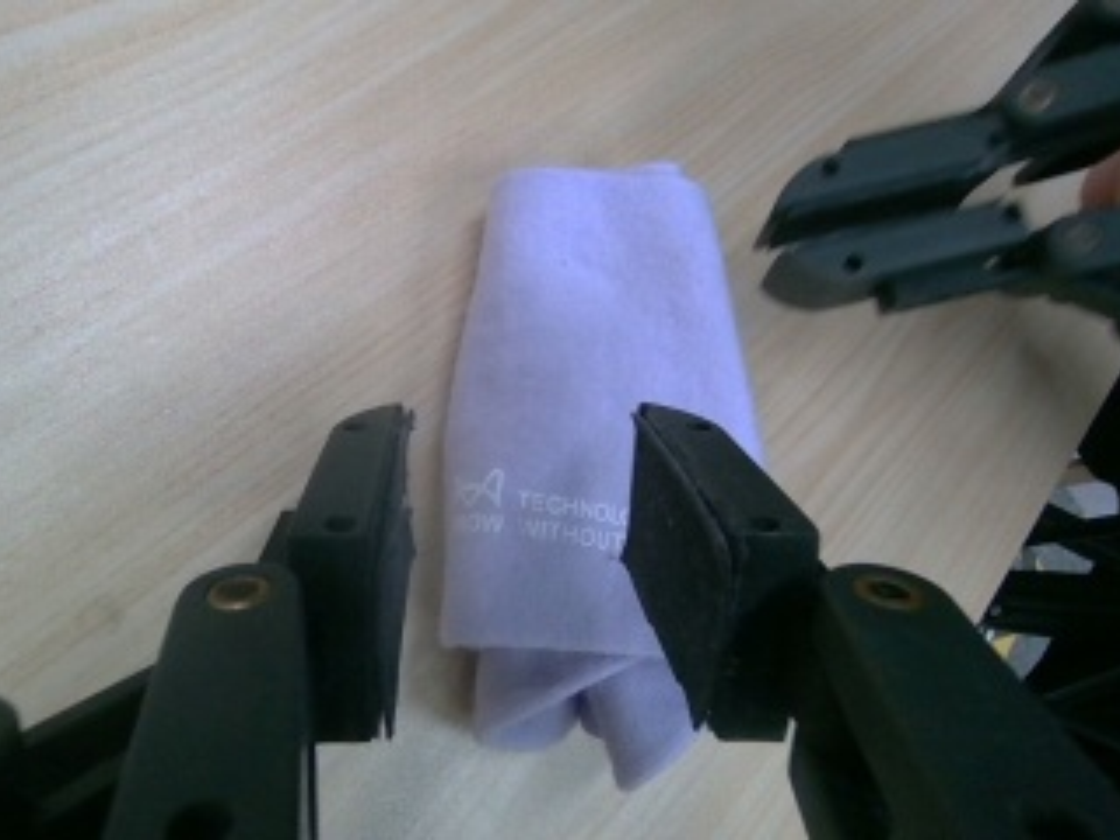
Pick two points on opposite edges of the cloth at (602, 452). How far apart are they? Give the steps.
Physical span ~ 10.8 cm
Opposite edges: (551, 744), (653, 165)
Span in the image = sqrt((653 - 551)**2 + (744 - 165)**2) = 588 px
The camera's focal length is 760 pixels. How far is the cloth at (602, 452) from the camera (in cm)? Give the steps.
Depth = focal length * physical span / span in the image = 760 * 10.8 / 588 = 14.0 cm
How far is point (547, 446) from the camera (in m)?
0.13
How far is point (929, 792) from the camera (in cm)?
4.8
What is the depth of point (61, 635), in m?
0.11
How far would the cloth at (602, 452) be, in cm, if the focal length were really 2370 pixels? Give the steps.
Depth = focal length * physical span / span in the image = 2370 * 10.8 / 588 = 43.5 cm
